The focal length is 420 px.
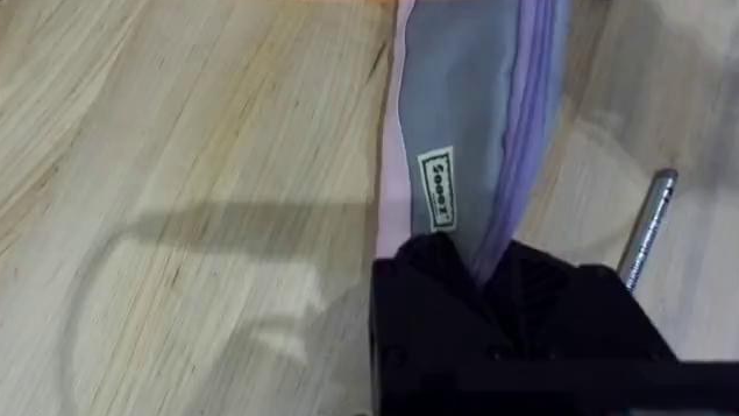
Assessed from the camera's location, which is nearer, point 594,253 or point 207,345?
point 207,345

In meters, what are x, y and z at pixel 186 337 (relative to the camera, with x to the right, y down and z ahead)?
(-0.099, 0.070, 0.229)

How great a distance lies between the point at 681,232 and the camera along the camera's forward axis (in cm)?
28.3

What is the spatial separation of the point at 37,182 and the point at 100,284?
6.5 centimetres

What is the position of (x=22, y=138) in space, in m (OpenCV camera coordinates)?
(-0.189, -0.038, 0.230)

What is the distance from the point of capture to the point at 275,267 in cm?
24.1

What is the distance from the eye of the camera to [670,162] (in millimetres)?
289

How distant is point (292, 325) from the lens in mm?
238

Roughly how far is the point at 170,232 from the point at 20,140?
9.4cm

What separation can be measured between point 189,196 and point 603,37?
0.291 metres

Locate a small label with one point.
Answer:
(438, 190)

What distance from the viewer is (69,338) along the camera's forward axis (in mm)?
220

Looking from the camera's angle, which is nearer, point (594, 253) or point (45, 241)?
point (45, 241)

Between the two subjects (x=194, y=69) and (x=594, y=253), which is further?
(x=594, y=253)

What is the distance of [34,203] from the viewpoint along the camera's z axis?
226 millimetres

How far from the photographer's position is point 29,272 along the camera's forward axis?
22.1 centimetres

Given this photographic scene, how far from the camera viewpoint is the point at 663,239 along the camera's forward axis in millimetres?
281

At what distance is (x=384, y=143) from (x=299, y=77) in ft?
0.215
